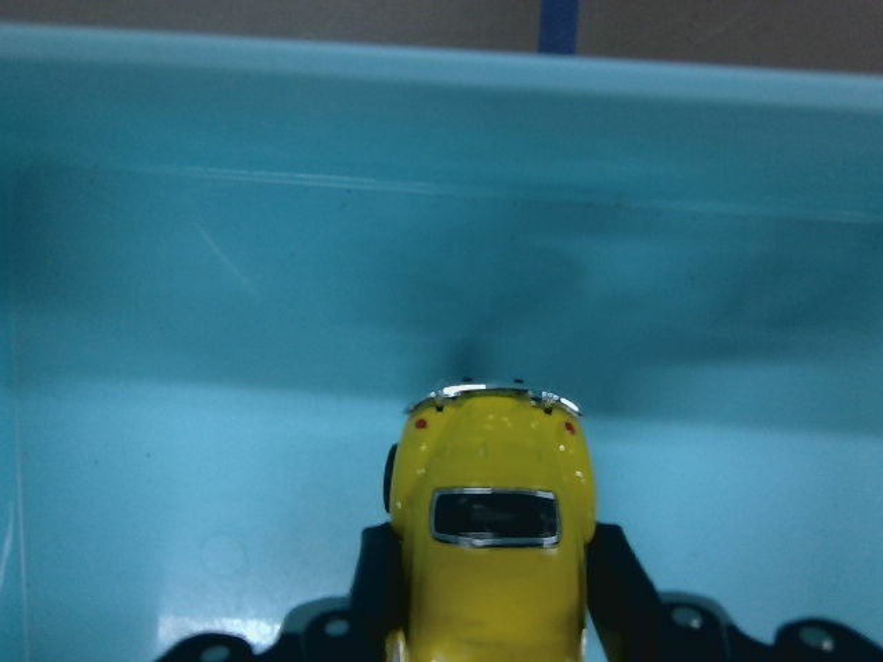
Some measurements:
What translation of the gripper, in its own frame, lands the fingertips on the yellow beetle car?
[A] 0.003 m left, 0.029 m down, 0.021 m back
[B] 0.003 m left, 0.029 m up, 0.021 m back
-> B
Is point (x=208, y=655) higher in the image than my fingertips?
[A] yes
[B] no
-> B
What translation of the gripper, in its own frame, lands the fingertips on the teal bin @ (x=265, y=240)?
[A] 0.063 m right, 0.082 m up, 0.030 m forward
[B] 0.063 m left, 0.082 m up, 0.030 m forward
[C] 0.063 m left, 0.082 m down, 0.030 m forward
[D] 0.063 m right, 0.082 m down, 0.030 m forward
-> B
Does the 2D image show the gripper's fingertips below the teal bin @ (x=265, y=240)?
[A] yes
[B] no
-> A
